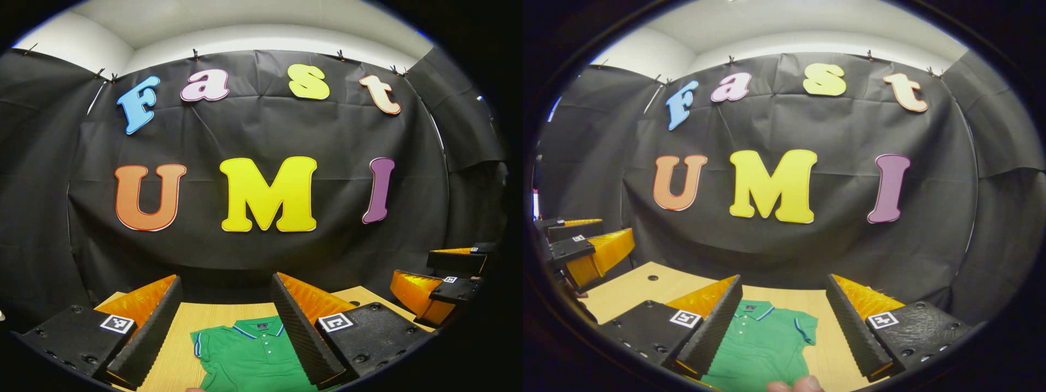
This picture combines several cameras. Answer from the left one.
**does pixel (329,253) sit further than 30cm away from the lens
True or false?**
true

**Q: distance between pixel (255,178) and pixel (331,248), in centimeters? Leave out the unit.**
44.8

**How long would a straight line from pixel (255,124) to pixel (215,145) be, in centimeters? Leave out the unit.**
17.1

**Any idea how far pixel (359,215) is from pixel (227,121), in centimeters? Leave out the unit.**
66.9

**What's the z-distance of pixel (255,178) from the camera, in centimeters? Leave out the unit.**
59.1

